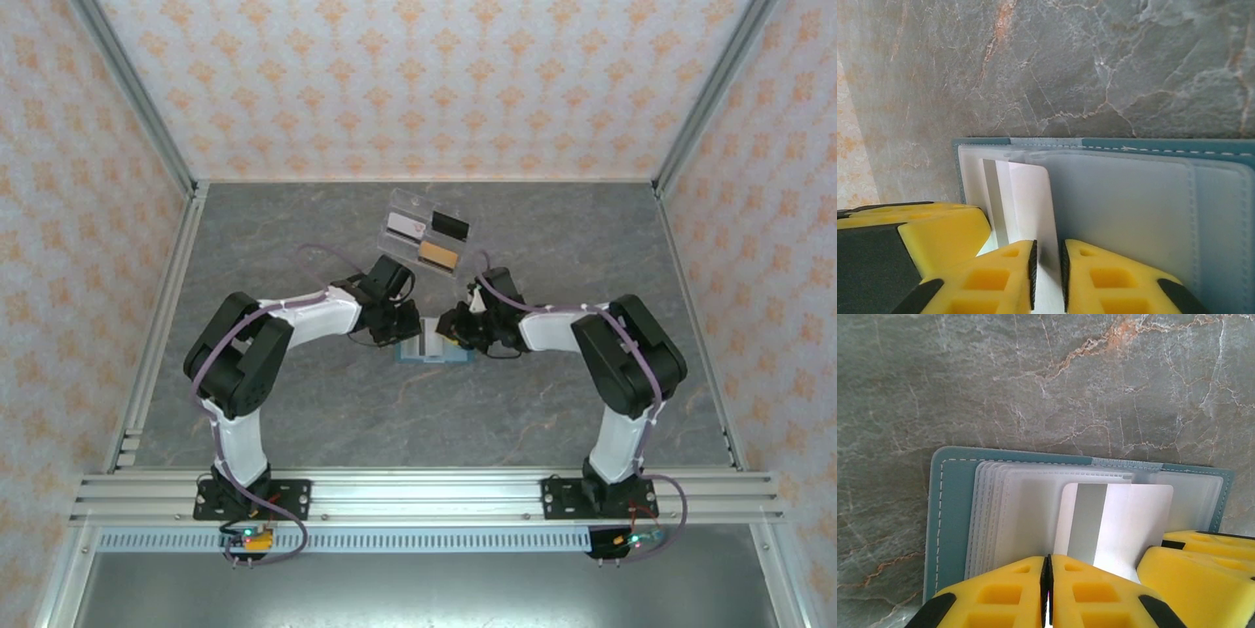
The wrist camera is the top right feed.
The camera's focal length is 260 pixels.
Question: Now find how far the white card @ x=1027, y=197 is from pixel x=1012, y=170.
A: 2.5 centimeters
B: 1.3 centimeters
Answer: B

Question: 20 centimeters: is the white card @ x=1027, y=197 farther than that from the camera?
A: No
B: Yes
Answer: A

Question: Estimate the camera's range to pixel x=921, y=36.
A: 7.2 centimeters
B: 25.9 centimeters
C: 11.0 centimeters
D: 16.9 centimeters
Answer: D

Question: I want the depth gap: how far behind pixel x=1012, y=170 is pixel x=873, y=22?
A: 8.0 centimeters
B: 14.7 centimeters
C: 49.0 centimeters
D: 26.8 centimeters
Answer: B

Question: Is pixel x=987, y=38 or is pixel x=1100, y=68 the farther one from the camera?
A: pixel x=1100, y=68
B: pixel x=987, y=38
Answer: B

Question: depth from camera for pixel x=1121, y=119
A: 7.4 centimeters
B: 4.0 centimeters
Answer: A

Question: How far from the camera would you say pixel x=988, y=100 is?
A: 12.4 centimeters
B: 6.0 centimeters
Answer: A

